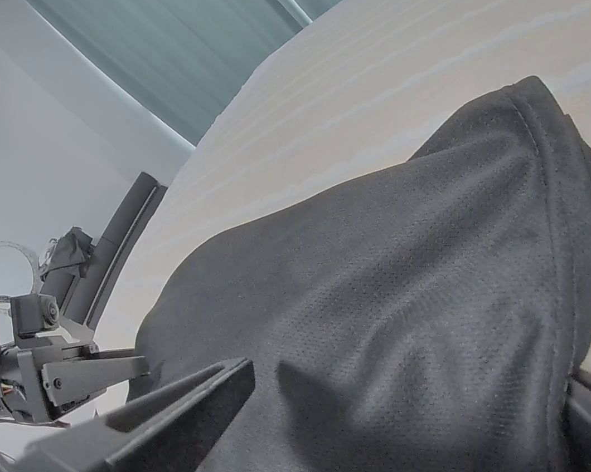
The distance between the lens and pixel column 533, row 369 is 66 mm.
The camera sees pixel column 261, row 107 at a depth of 573 mm.
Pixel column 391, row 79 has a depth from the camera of 222 mm.
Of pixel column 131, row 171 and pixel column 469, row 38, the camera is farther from pixel column 131, row 171.
